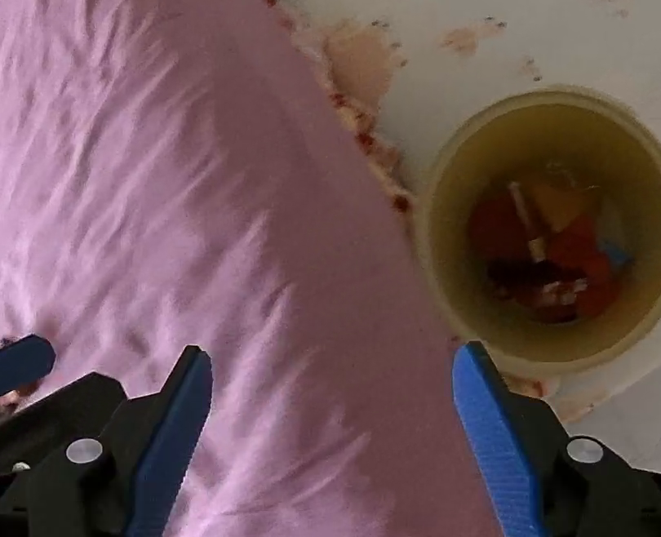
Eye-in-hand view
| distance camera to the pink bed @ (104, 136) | 0.367 meters. |
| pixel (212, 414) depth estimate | 0.310 meters. |
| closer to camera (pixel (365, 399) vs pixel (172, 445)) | Pixel (172, 445). |
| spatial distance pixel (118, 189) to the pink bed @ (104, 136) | 0.052 meters. |
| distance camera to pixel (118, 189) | 0.356 meters. |
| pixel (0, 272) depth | 0.438 meters. |
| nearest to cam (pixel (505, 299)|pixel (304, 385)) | Pixel (304, 385). |
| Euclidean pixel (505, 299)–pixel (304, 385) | 0.475 meters. |
